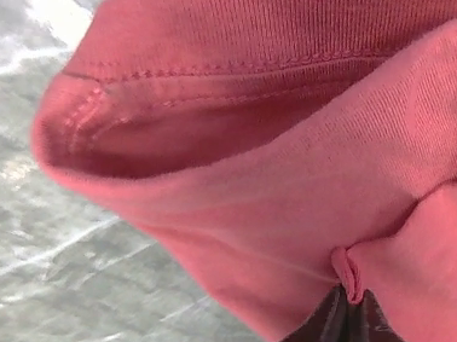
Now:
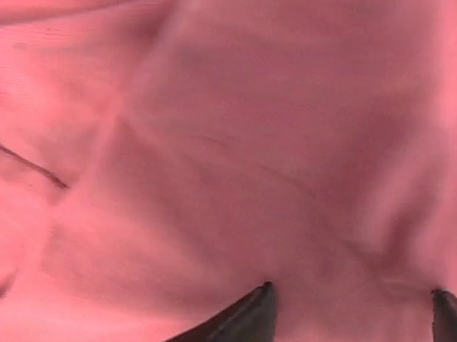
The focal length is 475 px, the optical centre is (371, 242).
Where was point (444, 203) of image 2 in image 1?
out of view
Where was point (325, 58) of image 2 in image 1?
out of view
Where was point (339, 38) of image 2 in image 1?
out of view
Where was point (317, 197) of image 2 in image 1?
out of view
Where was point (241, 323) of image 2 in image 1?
on the gripper
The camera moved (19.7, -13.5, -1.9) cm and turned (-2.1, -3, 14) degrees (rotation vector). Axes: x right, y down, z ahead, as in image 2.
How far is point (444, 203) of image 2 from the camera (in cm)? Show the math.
In image 1: out of view, so can't triangulate
Estimated depth ≈ 15.0 cm
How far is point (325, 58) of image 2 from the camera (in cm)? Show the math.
In image 1: out of view, so can't triangulate
Estimated depth ≈ 12.5 cm
